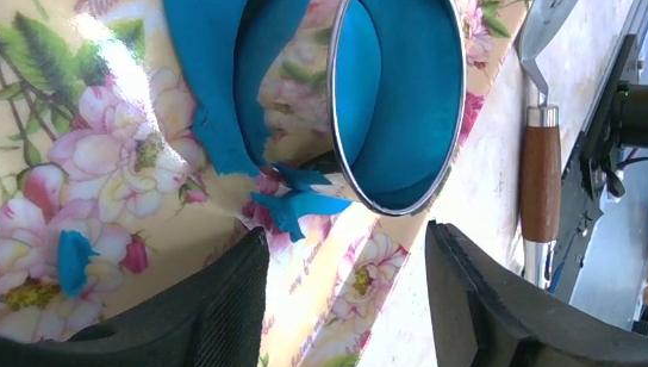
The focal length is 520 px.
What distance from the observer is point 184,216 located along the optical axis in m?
0.136

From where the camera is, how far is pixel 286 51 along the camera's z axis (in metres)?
0.123

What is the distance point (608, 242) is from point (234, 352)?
1.924 ft

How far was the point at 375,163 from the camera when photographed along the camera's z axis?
16.9 cm

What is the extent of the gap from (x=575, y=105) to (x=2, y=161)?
424mm

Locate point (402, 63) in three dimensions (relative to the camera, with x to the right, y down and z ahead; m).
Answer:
(0.026, -0.040, 0.170)

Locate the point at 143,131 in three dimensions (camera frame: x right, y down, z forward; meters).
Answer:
(-0.042, -0.012, 0.124)

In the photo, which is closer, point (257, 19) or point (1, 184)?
point (1, 184)

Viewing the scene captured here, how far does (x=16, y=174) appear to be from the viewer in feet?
0.344

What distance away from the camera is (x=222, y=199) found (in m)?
0.144

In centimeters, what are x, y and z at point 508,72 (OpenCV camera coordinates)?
(10.9, -6.6, 29.7)

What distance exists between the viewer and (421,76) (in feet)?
0.550

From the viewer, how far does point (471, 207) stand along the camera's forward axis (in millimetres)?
283

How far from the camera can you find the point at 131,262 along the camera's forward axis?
12.6cm

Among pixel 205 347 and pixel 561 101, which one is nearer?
pixel 205 347

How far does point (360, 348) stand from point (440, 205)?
0.322 ft

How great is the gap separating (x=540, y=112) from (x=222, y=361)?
282 millimetres

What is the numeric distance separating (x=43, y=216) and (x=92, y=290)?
0.021 metres

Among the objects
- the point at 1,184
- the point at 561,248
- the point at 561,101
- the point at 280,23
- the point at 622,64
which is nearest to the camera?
the point at 1,184

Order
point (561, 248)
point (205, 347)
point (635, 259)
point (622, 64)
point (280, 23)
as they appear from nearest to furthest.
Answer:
point (205, 347) < point (280, 23) < point (561, 248) < point (622, 64) < point (635, 259)

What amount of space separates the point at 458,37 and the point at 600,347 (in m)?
0.117

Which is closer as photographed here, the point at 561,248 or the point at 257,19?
the point at 257,19

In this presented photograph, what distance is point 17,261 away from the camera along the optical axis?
4.22 inches
